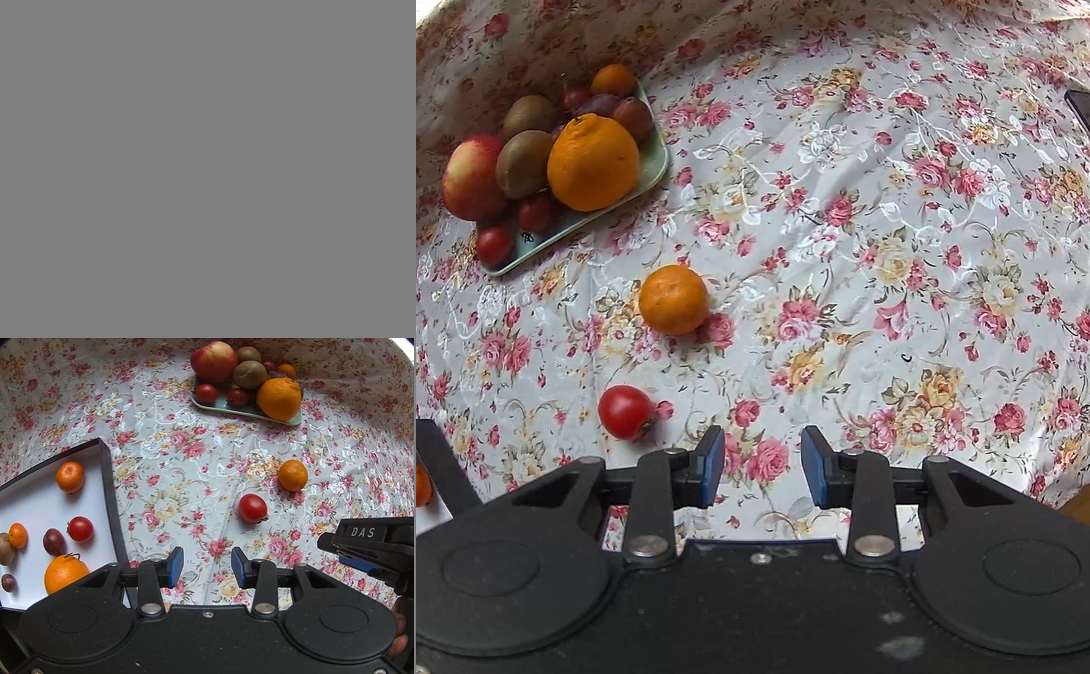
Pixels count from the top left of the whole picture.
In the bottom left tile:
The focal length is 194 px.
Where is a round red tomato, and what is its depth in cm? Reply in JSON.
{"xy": [252, 507], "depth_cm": 22.3}
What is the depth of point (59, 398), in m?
0.246
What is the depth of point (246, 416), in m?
0.275
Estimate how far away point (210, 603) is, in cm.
22.0
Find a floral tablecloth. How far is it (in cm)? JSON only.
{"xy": [181, 454], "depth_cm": 25.3}
